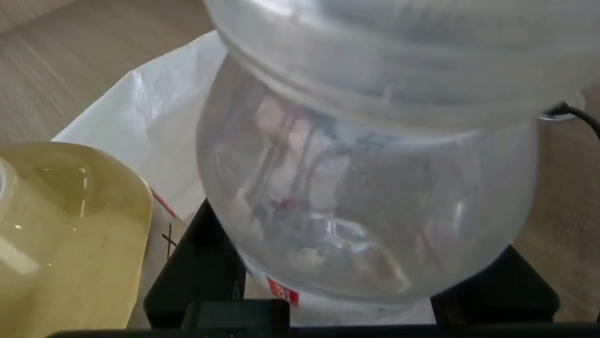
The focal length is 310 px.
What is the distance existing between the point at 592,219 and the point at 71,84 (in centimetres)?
48.0

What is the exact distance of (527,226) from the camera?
18.8 centimetres

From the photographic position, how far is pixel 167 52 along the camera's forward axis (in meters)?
0.364

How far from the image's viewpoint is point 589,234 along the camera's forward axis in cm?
18.0

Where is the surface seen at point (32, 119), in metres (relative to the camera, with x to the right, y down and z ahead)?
(-0.270, -0.048, 0.307)

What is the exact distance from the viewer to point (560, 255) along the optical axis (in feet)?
0.572

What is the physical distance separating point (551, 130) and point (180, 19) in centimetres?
43.7

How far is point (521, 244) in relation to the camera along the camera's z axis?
7.23 inches

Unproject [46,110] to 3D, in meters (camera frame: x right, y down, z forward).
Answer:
(-0.262, -0.059, 0.315)

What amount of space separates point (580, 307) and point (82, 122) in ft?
1.307

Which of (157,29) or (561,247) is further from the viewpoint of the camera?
(157,29)

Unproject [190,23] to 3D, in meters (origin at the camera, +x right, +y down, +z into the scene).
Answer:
(-0.142, -0.192, 0.405)

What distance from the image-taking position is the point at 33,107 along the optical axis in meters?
0.320

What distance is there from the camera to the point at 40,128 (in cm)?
29.9

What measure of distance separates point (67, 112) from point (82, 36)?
0.528 ft

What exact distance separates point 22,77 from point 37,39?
89 millimetres

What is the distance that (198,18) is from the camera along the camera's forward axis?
16.18 inches

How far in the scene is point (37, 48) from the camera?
0.395 meters

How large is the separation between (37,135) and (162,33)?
19.1 centimetres
